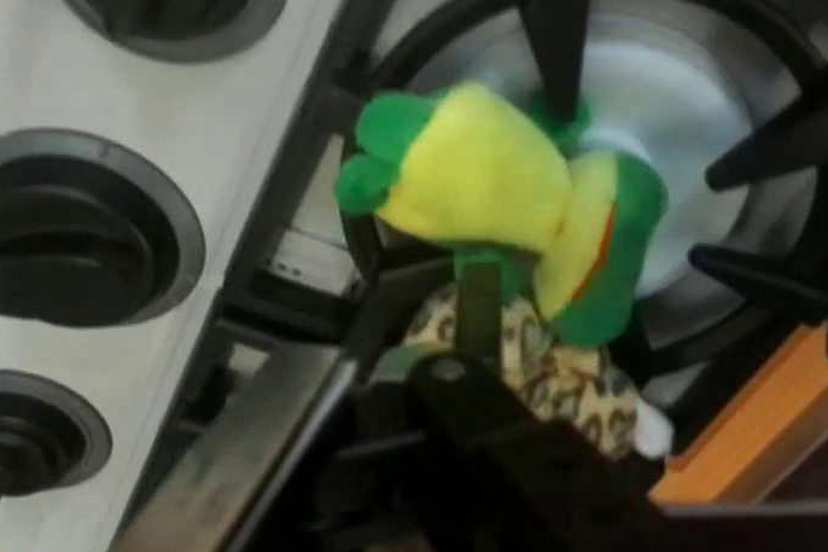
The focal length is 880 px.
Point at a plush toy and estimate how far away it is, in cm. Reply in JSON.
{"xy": [461, 172], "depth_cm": 16.8}
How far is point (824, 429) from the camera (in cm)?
28.0
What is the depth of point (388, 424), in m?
0.114
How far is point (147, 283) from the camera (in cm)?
20.6
